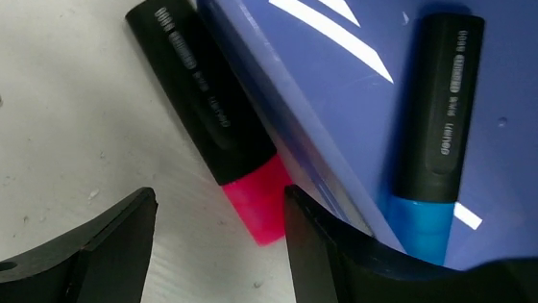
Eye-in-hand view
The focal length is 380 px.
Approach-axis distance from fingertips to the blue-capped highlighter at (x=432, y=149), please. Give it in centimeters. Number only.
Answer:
1.3
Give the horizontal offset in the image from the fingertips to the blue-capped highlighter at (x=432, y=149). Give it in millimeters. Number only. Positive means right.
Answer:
+84
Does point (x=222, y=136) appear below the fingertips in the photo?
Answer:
no
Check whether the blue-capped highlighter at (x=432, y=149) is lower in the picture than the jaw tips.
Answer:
no
